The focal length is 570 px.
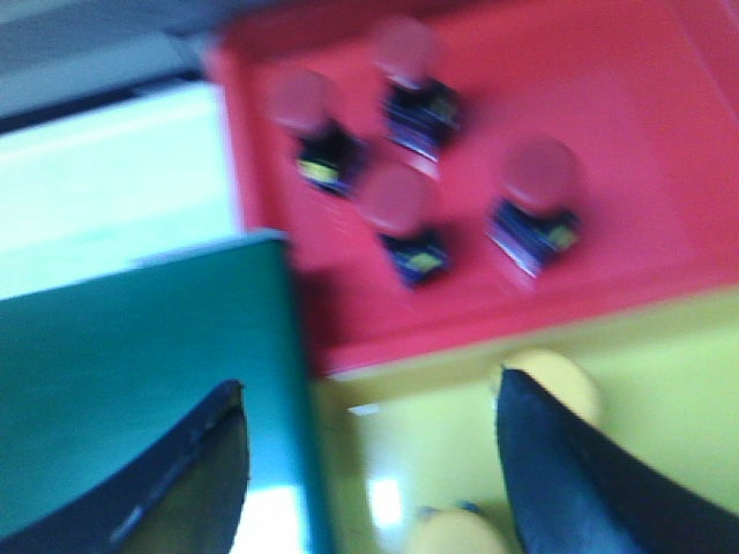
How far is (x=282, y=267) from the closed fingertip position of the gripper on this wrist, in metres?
0.177

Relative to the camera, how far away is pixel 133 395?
26.9 centimetres

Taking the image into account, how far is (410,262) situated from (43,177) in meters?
0.289

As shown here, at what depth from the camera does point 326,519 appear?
241 mm

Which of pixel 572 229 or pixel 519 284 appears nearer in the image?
pixel 572 229

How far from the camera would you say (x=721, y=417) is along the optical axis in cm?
28.9

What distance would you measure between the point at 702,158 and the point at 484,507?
0.238m

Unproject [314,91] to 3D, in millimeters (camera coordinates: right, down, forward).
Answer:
(-27, -93, 306)

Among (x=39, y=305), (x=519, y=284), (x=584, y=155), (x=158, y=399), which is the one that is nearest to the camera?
(x=158, y=399)

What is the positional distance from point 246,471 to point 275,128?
1.045 feet

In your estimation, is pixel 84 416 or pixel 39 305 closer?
pixel 84 416

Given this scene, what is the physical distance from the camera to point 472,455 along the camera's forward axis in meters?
0.301

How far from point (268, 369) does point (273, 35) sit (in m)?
0.242

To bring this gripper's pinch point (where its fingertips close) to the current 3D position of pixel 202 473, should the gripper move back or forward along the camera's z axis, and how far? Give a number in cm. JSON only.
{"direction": "back", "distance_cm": 3.0}

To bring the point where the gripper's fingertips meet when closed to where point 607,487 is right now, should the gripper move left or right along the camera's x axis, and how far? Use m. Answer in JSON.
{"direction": "right", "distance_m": 0.028}

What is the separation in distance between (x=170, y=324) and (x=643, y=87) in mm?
318

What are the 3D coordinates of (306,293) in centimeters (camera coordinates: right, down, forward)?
(-3.6, 1.8, 34.8)

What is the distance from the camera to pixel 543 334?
0.289 metres

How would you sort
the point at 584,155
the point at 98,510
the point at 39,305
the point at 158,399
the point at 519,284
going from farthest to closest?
the point at 584,155 > the point at 519,284 > the point at 39,305 > the point at 158,399 > the point at 98,510

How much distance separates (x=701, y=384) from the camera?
0.973 feet

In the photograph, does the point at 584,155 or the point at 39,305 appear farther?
the point at 584,155

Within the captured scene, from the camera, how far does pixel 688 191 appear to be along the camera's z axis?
33.4 centimetres

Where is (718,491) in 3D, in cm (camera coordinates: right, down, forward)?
(17.1, 11.0, 27.7)

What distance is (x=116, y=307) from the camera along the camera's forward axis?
0.286m

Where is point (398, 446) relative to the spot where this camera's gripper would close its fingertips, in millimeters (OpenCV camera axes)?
(15, 67, 192)

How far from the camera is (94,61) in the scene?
0.404 metres

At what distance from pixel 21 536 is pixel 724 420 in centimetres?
31.7
